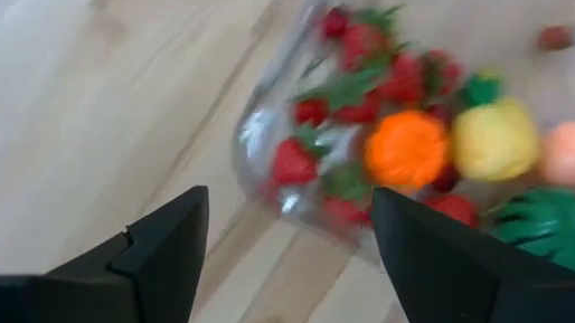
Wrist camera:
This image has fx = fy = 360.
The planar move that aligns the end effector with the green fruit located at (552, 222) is 16.4 cm right and 6.4 cm down.
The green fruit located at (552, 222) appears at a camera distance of 21.3 cm.
